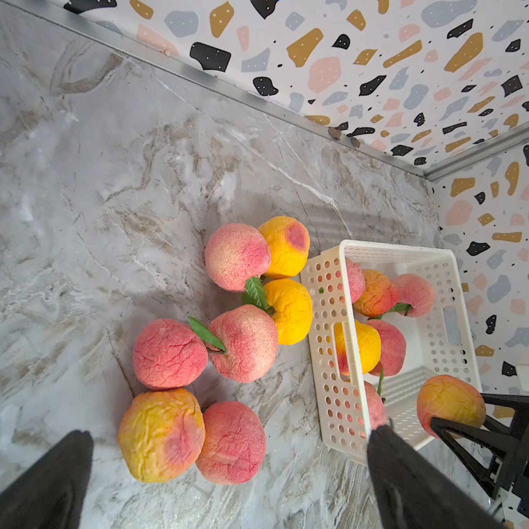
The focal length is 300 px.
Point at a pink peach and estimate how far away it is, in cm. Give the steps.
Position in the image: (236, 248)
Edge pixels: (210, 277), (261, 234)
Size in pixels = √((261 − 210)² + (277 − 234)²) = 67 px
Actual size ≈ 6.7 cm
Depth = focal length × actual size ÷ size in pixels = 300 × 6.7 ÷ 67 = 30.0 cm
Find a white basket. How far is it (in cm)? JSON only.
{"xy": [439, 344], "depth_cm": 57.6}
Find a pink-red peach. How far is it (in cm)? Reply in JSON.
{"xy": [233, 452], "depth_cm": 25.9}
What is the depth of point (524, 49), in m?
0.44
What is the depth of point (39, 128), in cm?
27.4
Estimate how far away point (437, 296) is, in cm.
56.0
